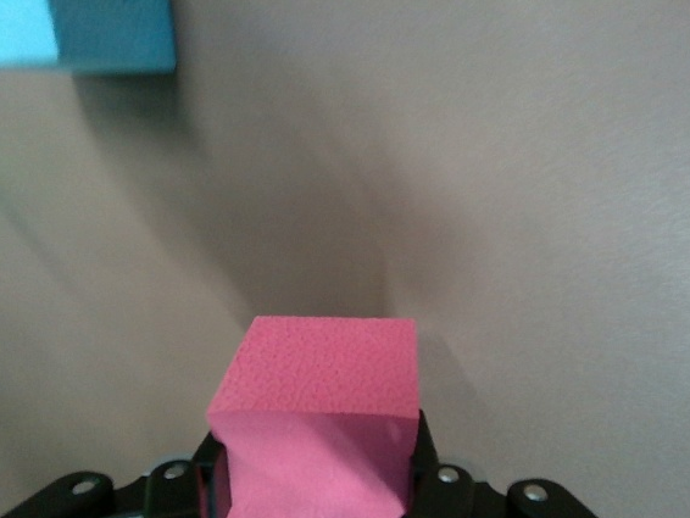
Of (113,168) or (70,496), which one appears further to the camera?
(113,168)

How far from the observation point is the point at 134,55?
182 millimetres

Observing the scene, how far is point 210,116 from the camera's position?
0.677ft

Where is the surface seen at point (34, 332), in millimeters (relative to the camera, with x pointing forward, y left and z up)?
(288, 189, -45)

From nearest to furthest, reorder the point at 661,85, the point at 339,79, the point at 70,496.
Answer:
the point at 70,496 → the point at 661,85 → the point at 339,79

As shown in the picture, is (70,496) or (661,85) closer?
(70,496)

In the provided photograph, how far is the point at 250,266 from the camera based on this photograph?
0.224 meters

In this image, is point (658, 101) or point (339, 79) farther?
point (339, 79)

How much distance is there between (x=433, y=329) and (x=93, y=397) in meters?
0.218

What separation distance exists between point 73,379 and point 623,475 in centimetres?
30.1

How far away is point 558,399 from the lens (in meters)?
0.194

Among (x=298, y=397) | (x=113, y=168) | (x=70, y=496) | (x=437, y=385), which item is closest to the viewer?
(x=70, y=496)

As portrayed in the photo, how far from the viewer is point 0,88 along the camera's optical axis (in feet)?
0.782

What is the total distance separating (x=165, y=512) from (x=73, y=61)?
14.5 centimetres

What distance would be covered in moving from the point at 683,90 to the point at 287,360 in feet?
0.503

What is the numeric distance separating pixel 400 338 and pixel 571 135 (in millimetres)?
93

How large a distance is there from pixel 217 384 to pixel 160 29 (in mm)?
171

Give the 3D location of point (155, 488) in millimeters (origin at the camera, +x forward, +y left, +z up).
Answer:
(108, 44, -53)

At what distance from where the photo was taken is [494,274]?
0.188 meters

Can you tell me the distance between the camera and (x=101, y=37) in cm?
16.6

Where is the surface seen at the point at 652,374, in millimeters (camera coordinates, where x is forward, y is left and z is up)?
(179, -120, -45)

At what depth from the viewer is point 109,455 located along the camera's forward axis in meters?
0.301

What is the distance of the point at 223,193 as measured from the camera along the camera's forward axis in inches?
8.50
